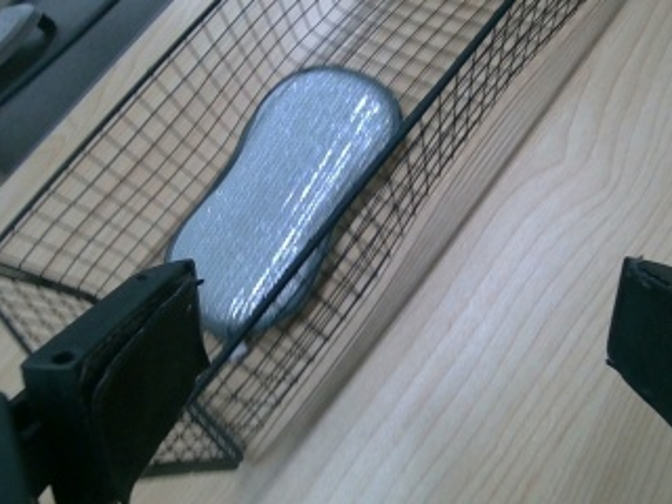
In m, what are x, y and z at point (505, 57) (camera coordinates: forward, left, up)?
(0.267, -0.101, 0.116)

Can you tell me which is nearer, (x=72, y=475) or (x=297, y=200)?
(x=72, y=475)

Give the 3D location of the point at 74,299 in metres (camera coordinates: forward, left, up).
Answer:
(0.306, 0.172, -0.031)

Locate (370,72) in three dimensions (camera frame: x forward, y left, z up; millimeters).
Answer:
(300, -23, 119)

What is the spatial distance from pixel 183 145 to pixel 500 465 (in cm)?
28.1

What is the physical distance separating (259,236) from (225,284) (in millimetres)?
31

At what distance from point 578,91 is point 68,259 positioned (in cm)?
34.3

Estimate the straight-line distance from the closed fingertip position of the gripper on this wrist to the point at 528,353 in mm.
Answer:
125

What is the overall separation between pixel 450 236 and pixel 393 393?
8.6 centimetres

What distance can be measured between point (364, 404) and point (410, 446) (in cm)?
2.9

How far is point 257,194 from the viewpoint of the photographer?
258 mm

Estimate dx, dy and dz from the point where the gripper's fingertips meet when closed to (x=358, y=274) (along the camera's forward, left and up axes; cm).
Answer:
(13.5, 0.2, -0.4)

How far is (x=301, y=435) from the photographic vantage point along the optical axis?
226 millimetres

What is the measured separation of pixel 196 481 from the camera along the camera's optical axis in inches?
9.25

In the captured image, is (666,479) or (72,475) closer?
(72,475)

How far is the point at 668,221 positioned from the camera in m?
0.208

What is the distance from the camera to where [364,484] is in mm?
209

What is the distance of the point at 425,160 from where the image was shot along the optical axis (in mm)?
261

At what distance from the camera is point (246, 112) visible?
12.69 inches

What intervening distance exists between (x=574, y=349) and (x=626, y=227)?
66 millimetres

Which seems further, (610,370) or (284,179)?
(284,179)

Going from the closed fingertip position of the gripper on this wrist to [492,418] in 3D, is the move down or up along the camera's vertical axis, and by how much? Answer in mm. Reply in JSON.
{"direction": "down", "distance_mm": 67}

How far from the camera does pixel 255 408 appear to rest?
0.785ft

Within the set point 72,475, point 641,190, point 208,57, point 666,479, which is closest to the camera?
point 72,475

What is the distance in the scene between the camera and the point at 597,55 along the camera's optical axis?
251mm

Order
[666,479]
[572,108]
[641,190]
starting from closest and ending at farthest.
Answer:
1. [666,479]
2. [641,190]
3. [572,108]

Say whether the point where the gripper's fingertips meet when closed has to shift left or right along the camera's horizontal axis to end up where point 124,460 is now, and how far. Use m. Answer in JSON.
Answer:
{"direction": "left", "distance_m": 0.045}
